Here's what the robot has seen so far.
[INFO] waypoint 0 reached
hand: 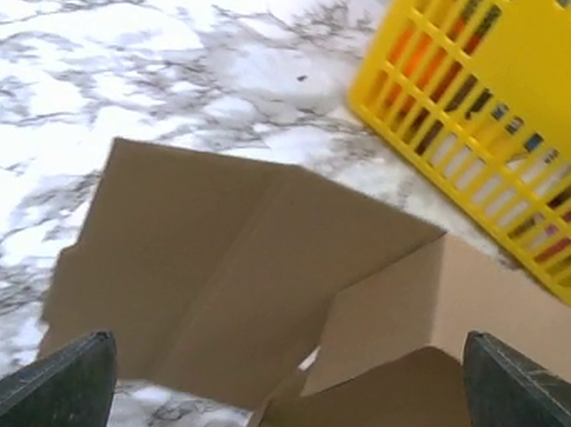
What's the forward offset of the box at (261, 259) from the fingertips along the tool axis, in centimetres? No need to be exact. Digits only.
9
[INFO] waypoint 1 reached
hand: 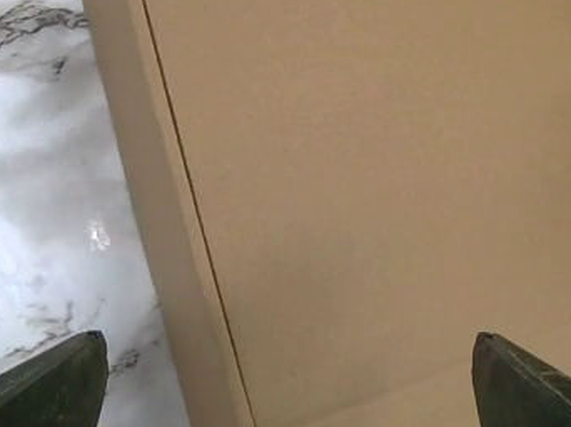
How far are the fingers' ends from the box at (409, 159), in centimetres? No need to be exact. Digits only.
12
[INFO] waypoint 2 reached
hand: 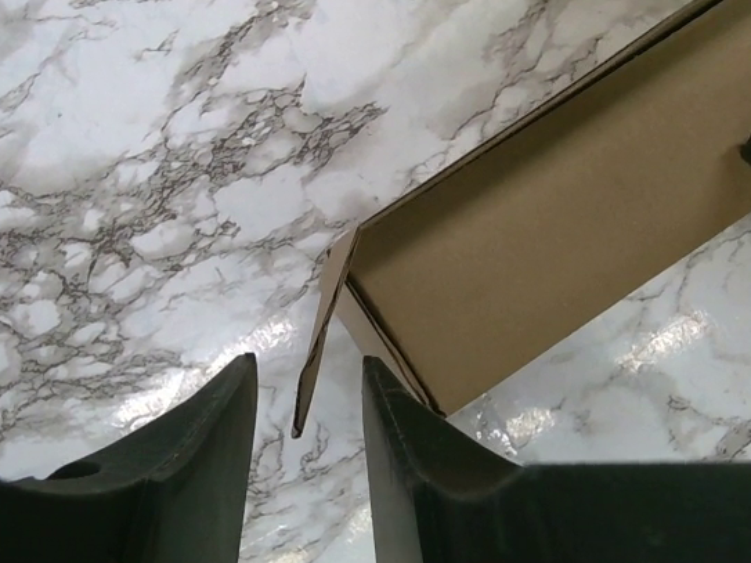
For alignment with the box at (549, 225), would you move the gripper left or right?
right
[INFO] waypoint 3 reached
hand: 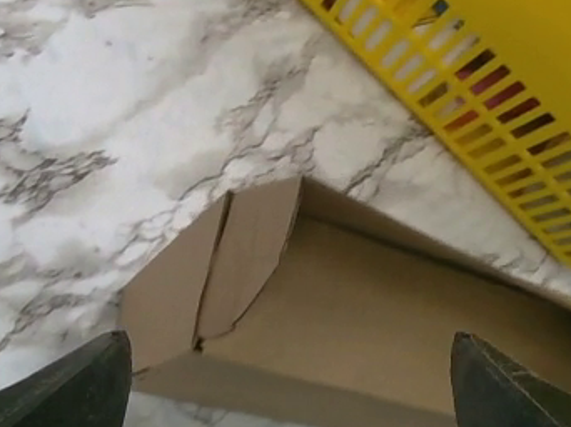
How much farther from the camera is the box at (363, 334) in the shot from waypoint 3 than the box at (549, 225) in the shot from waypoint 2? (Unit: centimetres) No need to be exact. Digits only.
8
